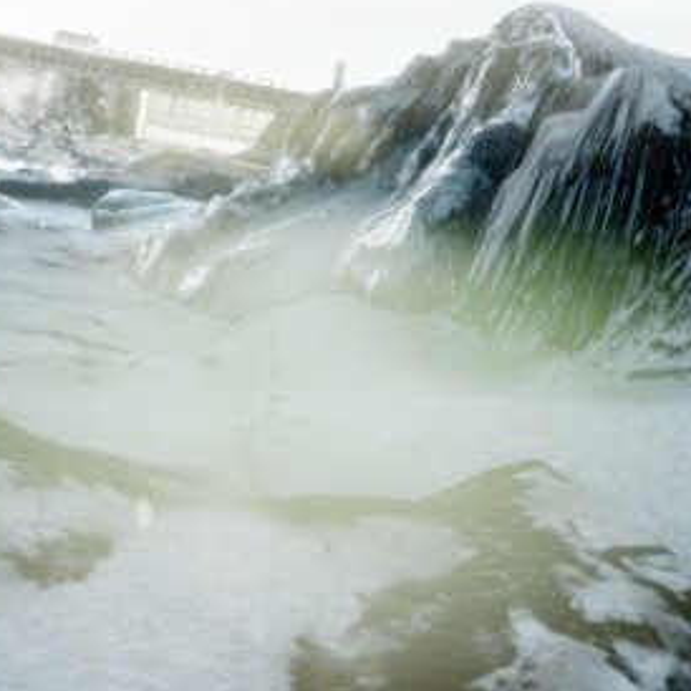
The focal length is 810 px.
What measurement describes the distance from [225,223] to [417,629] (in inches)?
306

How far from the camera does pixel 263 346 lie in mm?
7662

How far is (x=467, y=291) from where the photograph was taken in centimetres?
779

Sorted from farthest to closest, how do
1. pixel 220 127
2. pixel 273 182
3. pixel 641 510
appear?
pixel 220 127 → pixel 273 182 → pixel 641 510

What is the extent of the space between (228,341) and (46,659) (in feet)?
17.5

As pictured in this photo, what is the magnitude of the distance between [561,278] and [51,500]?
461cm

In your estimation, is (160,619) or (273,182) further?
(273,182)

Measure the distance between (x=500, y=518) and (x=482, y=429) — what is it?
1.19 meters

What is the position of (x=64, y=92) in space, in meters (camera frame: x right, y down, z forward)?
(-17.22, -15.45, 45.93)

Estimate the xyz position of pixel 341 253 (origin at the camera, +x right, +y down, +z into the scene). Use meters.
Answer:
(-0.06, -1.07, 9.08)

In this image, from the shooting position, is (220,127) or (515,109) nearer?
(515,109)

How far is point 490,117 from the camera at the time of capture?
9174 millimetres

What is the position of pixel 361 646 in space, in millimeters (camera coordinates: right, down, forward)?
(34, 1018, 3117)

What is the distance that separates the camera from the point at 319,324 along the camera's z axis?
804 centimetres

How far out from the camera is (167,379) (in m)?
6.53

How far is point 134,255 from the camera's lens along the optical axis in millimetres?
11026

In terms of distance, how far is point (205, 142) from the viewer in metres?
41.7

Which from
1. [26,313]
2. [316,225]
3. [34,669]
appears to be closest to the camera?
[34,669]

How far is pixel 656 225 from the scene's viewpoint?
623 centimetres

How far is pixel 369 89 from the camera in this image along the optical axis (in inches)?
460

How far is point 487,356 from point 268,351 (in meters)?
1.94

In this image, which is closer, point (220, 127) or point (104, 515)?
point (104, 515)

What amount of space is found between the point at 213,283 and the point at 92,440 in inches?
191
